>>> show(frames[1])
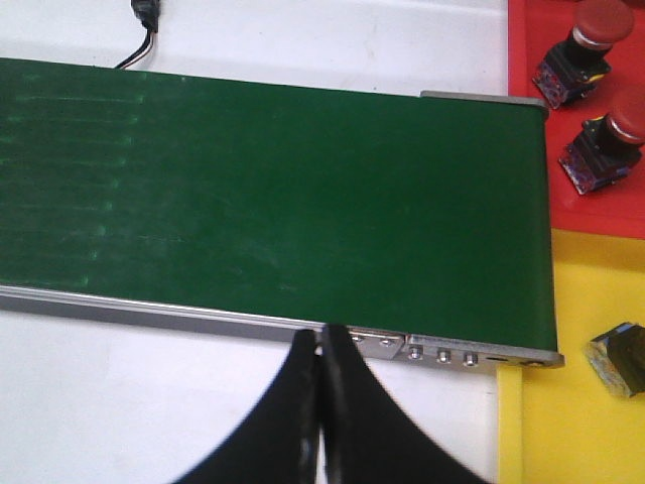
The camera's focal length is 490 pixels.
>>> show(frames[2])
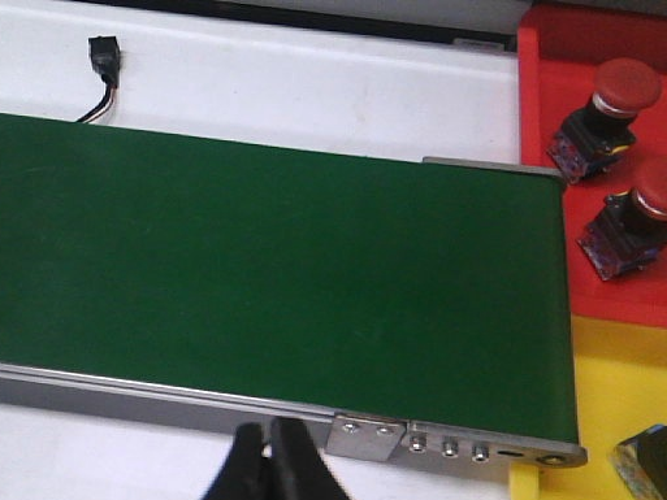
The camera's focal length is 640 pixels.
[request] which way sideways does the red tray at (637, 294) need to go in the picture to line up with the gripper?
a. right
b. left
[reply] b
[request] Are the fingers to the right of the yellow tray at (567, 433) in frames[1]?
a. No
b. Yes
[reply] a
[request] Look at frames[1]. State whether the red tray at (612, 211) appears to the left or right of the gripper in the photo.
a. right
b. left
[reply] a
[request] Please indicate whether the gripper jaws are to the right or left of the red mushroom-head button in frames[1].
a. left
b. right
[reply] a
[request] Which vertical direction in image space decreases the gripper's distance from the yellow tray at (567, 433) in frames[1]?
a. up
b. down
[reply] b
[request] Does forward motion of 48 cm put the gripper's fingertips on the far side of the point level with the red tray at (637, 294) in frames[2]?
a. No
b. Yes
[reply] b
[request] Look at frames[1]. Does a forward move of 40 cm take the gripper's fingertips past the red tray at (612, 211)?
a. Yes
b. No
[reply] a
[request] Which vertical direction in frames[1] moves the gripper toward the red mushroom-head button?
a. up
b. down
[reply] a
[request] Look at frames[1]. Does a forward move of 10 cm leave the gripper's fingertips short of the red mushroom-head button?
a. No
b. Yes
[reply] b
